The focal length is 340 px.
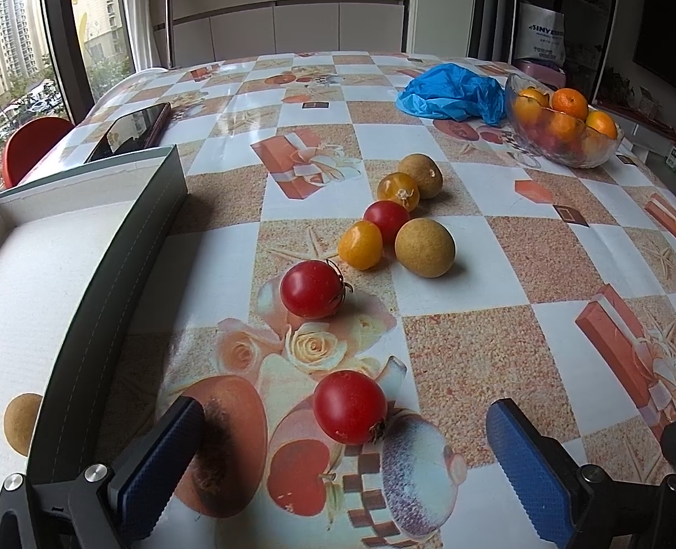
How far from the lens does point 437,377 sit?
0.400 feet

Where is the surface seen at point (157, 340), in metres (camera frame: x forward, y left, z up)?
(0.132, 0.079, -0.027)

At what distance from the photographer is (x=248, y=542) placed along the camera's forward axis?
81 millimetres

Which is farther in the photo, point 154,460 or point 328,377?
point 328,377

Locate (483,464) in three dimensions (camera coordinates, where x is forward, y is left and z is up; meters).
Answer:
(0.097, -0.050, -0.065)

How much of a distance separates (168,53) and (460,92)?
1.452 m

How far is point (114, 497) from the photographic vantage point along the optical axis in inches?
2.04

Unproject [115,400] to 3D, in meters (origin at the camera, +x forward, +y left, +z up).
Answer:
(0.111, 0.092, -0.049)

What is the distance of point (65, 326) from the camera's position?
0.434 ft

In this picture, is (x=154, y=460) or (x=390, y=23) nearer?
(x=154, y=460)

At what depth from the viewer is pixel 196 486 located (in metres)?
0.093

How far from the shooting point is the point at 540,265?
162 millimetres

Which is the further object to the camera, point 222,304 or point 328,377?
point 222,304

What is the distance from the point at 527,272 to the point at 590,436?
0.089 metres

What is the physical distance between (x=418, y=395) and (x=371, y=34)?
1641 mm

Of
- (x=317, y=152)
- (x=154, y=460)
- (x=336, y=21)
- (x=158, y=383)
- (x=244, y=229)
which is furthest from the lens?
(x=336, y=21)

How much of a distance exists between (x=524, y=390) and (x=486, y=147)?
0.708 feet

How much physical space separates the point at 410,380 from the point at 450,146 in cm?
20.6

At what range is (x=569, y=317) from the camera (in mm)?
138

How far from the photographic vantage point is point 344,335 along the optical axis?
136 mm

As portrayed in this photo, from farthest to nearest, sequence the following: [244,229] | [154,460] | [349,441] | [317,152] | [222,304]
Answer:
[317,152] → [244,229] → [222,304] → [349,441] → [154,460]

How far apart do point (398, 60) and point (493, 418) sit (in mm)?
568

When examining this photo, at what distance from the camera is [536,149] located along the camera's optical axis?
10.18 inches
